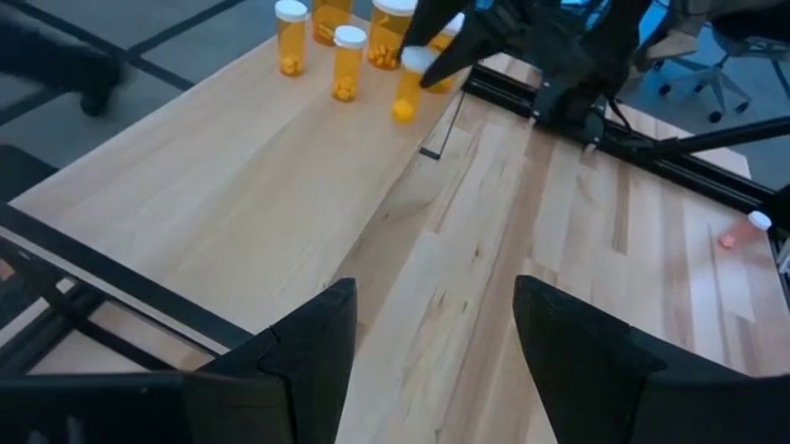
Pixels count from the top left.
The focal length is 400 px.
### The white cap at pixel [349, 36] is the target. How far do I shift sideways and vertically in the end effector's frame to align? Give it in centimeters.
To center the white cap at pixel [349, 36] on the tool axis, the gripper moves 5.2 cm to the left and 9.1 cm up.

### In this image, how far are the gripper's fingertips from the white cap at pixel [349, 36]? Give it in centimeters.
The white cap at pixel [349, 36] sits 28.6 cm from the gripper's fingertips.

